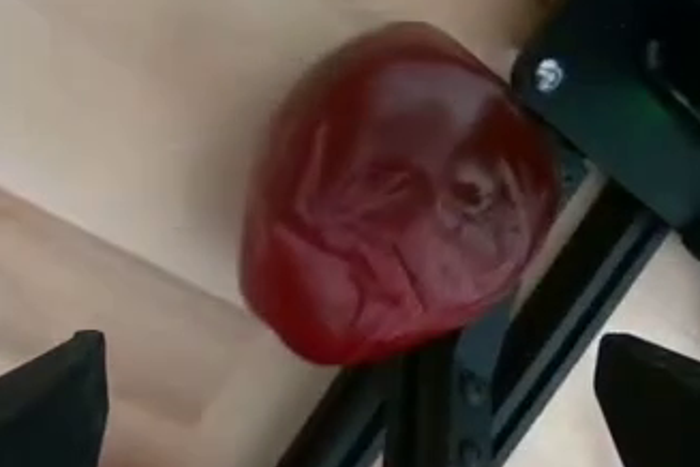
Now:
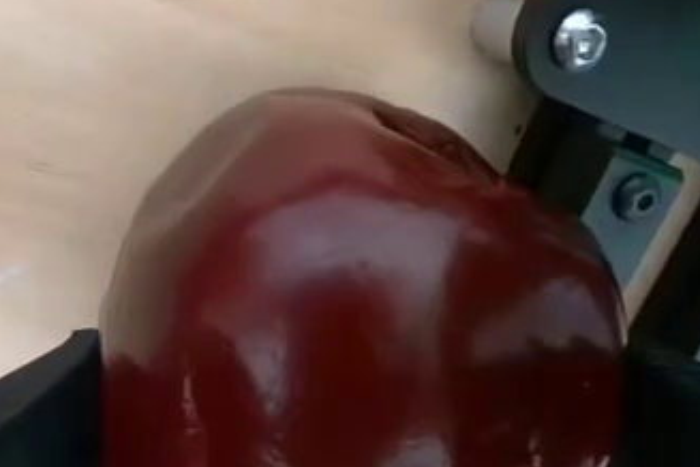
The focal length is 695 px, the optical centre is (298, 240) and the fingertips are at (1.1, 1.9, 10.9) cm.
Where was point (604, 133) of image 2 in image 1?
[554, 137]
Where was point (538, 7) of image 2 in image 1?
[528, 54]
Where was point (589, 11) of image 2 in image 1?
[555, 59]
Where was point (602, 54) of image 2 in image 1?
[559, 84]
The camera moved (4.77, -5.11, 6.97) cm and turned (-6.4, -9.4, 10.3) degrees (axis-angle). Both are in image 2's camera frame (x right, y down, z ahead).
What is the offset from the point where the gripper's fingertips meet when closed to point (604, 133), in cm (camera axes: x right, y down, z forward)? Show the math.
Same point in image 1: (554, 137)
Lens distortion: small
Without the rotation = (554, 137) rotated by (6.4, 9.4, -10.3) degrees = (669, -16)
Shift in y = -16 − 133 = -149 px
Pixels from centre = -16 − 240 = -256 px
Depth = (focal length × move down − pixels from centre × move ahead) / shift = (695 × (-5.11) − (-256) × 6.97) / (-149) = (-3551.45 − (-1784.32)) / (-149) = -1767.13 / (-149) = 11.9 cm
Right of the camera = (x − centre x) × depth / focal length = (604 − 298) × 11.9 / 695 = 5.2 cm
Down from the camera = (y − centre y) × depth / focal length = (133 − 240) × 11.9 / 695 = -1.8 cm
From the fingertips = (right, down, depth) − fingertips = (5.2, -1.8, 11.9) − (1.1, 1.9, 10.9) = (4.1, -3.7, 1.0) cm
Between the fingers? no
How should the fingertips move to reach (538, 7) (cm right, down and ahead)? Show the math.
Same point in image 1: (528, 54)
Lens distortion: small
Without the rotation = (528, 54) rotated by (6.4, 9.4, -10.3) degrees = (626, -102)
Shift in y = -102 − 7 = -109 px
Pixels from centre = -102 − 240 = -342 px
Depth = (focal length × move down − pixels from centre × move ahead) / shift = (695 × (-5.11) − (-342) × 6.97) / (-109) = (-3551.45 − (-2383.74)) / (-109) = -1167.71 / (-109) = 10.7 cm
Right of the camera = (x − centre x) × depth / focal length = (538 − 298) × 10.7 / 695 = 3.7 cm
Down from the camera = (y − centre y) × depth / focal length = (7 − 240) × 10.7 / 695 = -3.6 cm
From the fingertips = (right, down, depth) − fingertips = (3.7, -3.6, 10.7) − (1.1, 1.9, 10.9) = (2.6, -5.5, -0.2) cm
Between the fingers? no
